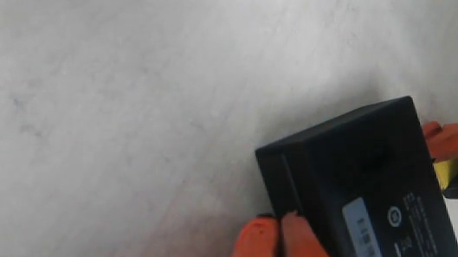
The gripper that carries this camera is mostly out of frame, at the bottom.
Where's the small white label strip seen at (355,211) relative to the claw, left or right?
Right
